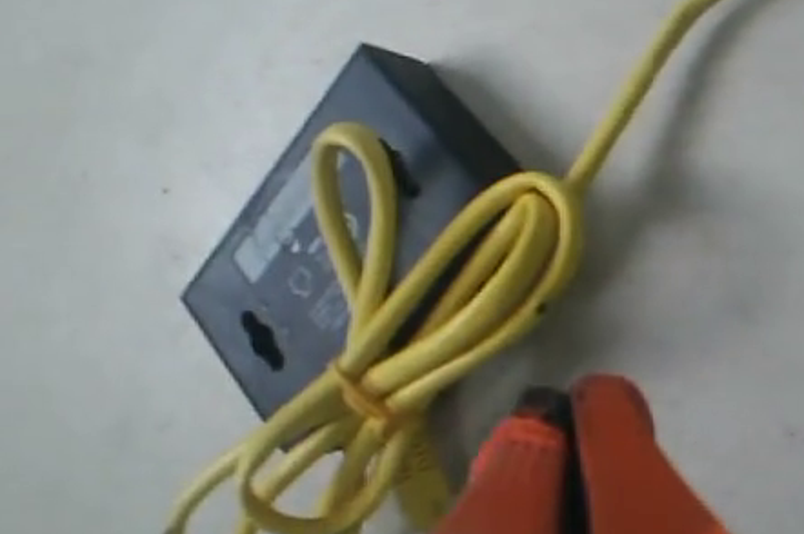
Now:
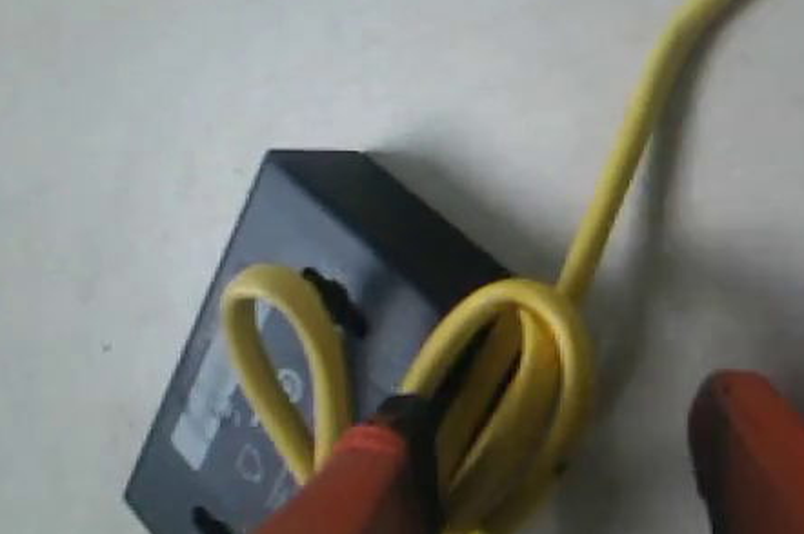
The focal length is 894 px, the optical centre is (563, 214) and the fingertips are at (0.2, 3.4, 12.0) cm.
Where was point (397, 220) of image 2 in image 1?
[451, 114]
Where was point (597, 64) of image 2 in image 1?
[623, 25]
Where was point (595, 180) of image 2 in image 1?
[604, 109]
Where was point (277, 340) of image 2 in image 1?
[349, 187]
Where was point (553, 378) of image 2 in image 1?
[551, 244]
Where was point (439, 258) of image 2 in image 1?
[480, 149]
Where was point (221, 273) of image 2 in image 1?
[306, 130]
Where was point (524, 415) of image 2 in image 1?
[523, 269]
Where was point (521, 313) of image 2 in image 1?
[535, 196]
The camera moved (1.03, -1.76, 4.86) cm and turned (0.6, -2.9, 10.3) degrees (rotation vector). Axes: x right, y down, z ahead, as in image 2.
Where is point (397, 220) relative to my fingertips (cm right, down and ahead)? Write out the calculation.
Same point in image 1: (451, 114)
Lens distortion: small
Corrected for the turn = (451, 114) rotated by (-0.6, 2.9, -10.3) degrees = (481, 141)
Parallax in x = 481 - 397 = 84 px
Pixels from centre = 481 - 563 = -82 px
Depth = (focal length · move right - pixels from centre · move ahead) / parallax = (894 · 1.03 - (-82) · 4.86) / 84 = (920.82 - (-398.52)) / 84 = 1319.34 / 84 = 15.7 cm
Right of the camera = (x - centre x) · depth / focal length = (397 - 563) · 15.7 / 894 = -2.9 cm
Down from the camera = (y - centre y) · depth / focal length = (220 - 214) · 15.7 / 894 = 0.1 cm
Offset = (right, down, depth) - fingertips = (-2.9, 0.1, 15.7) - (0.2, 3.4, 12.0) = (-3.1, -3.3, 3.7) cm
Between the fingers? no
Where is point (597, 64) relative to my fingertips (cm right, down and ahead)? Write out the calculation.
Same point in image 1: (623, 25)
Lens distortion: small
Corrected for the turn = (623, 25) rotated by (-0.6, 2.9, -10.3) degrees = (634, 22)
Parallax in y = 22 - 64 = -42 px
Pixels from centre = 22 - 214 = -192 px
Depth = (focal length · move down - pixels from centre · move ahead) / parallax = (894 · (-1.76) - (-192) · 4.86) / (-42) = (-1573.44 - (-933.12)) / (-42) = -640.32 / (-42) = 15.2 cm
Right of the camera = (x - centre x) · depth / focal length = (597 - 563) · 15.2 / 894 = 0.6 cm
Down from the camera = (y - centre y) · depth / focal length = (64 - 214) · 15.2 / 894 = -2.6 cm
Offset = (right, down, depth) - fingertips = (0.6, -2.6, 15.2) - (0.2, 3.4, 12.0) = (0.4, -6.0, 3.2) cm
Between the fingers? no
